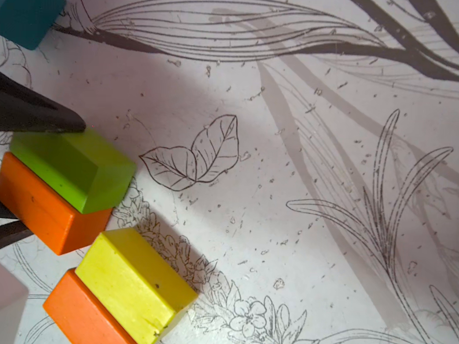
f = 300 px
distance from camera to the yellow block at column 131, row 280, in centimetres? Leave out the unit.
15.9
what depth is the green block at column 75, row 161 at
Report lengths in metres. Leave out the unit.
0.160
